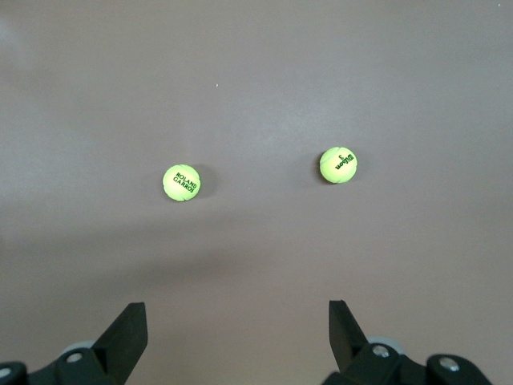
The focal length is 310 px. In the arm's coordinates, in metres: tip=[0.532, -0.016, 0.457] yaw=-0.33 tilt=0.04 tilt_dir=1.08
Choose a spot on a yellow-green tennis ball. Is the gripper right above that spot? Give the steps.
Yellow-green tennis ball: at (180, 180)
Where the gripper would land: (249, 205)
Error right in the image ≈ -0.121 m
Error up in the image ≈ 0.055 m
Image right, in the arm's axes = (cos(yaw), sin(yaw)) = (cos(-0.33), sin(-0.33)) = (0.946, -0.324)
Image up, in the arm's axes = (-sin(yaw), cos(yaw)) = (0.324, 0.946)
Move = error right * image right + error up * image up = -0.121 * (0.946, -0.324) + 0.055 * (0.324, 0.946) = (-0.097, 0.091) m
New position = tip + move = (0.532, -0.016) + (-0.097, 0.091) = (0.435, 0.075) m
Distance to move = sqrt((-0.097)^2 + 0.091^2) = 0.133 m
Lined up (within 0.02 m)? 0.133 >= 0.02, so no
